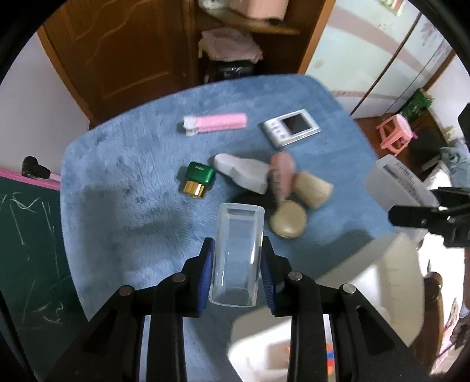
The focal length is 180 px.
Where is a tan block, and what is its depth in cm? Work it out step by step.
Pixel: (313, 189)
Edge pixels: (303, 203), (317, 176)
Apparent span = sqrt((317 - 303)**2 + (203 - 176)**2) = 30 px
Real span ~ 4.4 cm
Depth = focal length * real span / apparent span = 180 * 4.4 / 30 = 26.4 cm
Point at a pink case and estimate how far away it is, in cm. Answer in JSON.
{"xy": [281, 174], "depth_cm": 24.2}
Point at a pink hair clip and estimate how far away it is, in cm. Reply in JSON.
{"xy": [216, 123], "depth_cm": 27.1}
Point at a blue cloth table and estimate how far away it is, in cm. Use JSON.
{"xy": [132, 182], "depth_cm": 24.9}
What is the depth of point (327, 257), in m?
0.240
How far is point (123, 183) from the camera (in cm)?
24.7
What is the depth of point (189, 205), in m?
0.247
